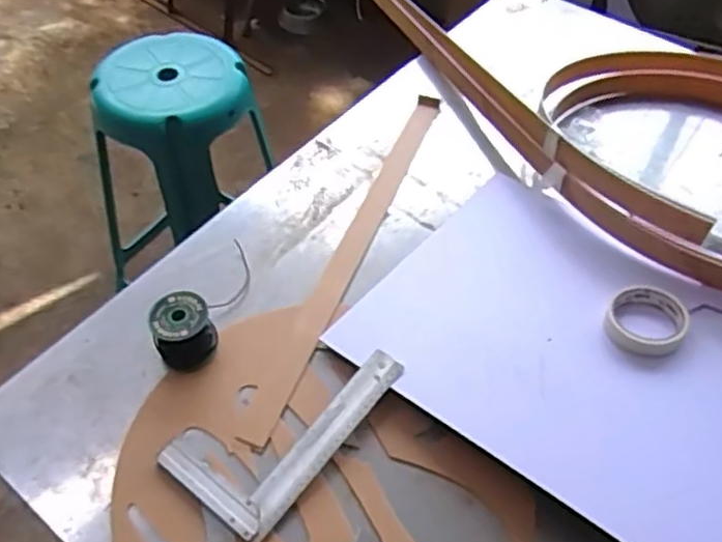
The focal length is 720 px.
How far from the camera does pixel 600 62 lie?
1185 millimetres

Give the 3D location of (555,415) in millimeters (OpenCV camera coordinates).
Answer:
(231, 171, 867)

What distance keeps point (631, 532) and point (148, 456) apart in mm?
546

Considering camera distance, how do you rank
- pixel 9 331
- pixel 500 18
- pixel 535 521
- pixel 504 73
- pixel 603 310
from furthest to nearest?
pixel 9 331 → pixel 500 18 → pixel 504 73 → pixel 603 310 → pixel 535 521

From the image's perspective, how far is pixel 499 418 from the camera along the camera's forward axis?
879 millimetres

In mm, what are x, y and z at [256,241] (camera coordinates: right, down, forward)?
(-144, -40, 988)

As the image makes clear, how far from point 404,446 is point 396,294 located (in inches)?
7.92

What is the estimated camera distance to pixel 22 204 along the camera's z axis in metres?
2.02

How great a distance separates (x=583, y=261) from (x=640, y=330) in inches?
4.50

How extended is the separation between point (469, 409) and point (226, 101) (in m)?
0.72

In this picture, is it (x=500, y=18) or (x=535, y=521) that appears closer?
(x=535, y=521)

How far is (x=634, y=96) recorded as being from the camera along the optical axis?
3.896 ft

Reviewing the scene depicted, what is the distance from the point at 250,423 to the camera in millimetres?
825

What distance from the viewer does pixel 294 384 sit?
0.85m

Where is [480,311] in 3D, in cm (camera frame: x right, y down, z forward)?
(14.7, 5.0, 89.6)

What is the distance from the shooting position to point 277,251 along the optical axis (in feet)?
3.23

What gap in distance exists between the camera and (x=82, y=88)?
2116mm

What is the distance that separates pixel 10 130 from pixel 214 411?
1.71 metres

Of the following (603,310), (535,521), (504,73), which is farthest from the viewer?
(504,73)

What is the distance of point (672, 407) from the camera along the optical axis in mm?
843

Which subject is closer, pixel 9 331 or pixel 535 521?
pixel 535 521

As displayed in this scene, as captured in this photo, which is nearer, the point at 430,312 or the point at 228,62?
the point at 430,312

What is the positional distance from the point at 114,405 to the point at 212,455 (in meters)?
0.14
